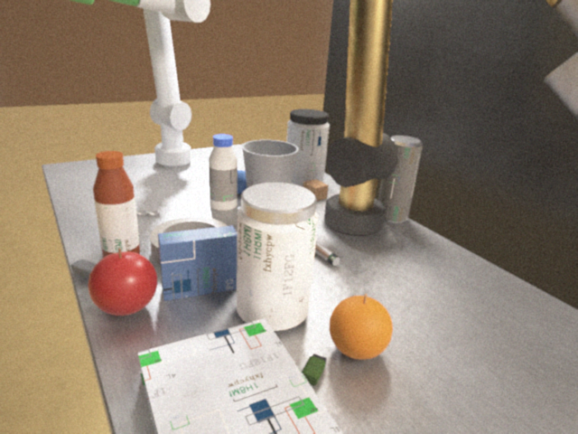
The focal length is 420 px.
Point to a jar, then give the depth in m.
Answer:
(310, 144), 0.760 m

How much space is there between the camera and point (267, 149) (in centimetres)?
73.1

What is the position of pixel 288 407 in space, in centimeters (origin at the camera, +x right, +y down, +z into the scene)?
(0.0, 14.8, 33.0)

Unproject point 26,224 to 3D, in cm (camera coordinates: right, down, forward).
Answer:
(-126.1, 3.7, 203.9)

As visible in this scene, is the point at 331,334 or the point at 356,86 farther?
the point at 356,86

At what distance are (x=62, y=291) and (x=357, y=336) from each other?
1520 mm

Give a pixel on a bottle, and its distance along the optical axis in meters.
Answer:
(222, 174), 0.672 meters

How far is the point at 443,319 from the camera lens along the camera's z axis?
47.6 cm

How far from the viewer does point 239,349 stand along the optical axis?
383 millimetres

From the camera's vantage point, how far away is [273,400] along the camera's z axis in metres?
0.335

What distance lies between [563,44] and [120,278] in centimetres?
68.6

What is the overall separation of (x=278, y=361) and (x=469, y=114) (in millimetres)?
617

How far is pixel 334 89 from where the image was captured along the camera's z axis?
109.7cm

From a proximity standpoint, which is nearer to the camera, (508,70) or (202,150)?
(508,70)

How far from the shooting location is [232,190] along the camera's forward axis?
693mm

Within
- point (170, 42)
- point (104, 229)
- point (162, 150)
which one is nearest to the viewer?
point (104, 229)

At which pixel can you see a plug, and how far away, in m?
(314, 368), 0.384 m

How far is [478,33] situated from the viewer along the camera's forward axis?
2.421 ft

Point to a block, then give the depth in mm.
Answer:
(317,188), 748 mm

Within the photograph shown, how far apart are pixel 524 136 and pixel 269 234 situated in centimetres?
53.5

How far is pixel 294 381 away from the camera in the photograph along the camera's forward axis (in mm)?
354
